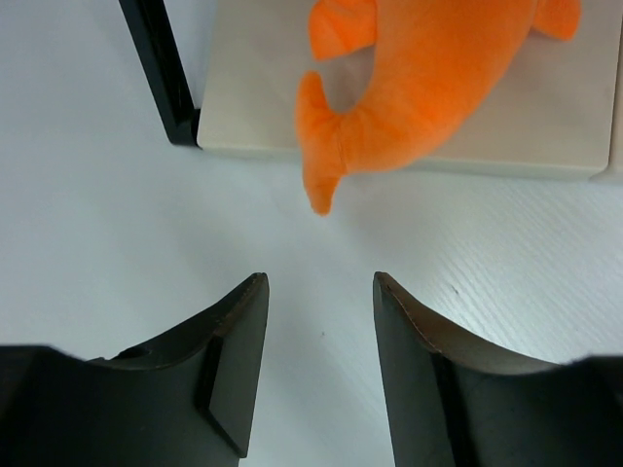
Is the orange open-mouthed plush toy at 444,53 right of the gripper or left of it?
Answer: Right
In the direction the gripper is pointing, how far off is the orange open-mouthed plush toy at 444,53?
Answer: 3.0 inches
